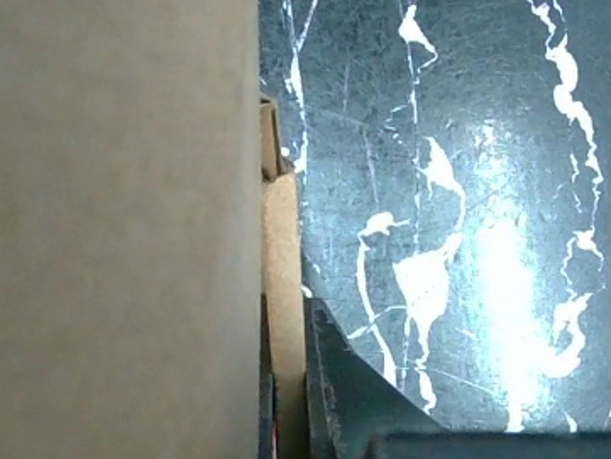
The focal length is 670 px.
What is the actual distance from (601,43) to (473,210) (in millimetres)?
54

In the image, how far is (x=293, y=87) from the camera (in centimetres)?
15.3

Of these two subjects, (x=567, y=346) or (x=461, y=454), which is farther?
(x=567, y=346)

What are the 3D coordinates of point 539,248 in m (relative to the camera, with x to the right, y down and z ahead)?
(0.060, 0.005, 0.171)

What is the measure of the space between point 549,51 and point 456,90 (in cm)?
2.6

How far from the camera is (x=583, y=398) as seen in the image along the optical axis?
18.1cm

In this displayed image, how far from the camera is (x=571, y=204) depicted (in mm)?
171

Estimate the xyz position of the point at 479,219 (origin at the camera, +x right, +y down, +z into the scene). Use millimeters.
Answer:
(44, -3, 167)

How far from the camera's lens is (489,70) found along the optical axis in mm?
162

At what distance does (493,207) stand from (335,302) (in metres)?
0.046

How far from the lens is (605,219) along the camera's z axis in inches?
6.84

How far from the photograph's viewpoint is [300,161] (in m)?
0.156

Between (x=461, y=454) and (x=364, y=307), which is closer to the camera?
(x=461, y=454)

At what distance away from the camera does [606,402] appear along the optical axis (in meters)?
0.182

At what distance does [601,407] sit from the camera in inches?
7.17

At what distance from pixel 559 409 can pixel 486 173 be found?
0.224 ft

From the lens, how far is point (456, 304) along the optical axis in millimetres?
169

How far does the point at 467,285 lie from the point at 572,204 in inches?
1.37

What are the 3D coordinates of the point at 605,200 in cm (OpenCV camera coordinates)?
(7.8, -0.8, 17.3)
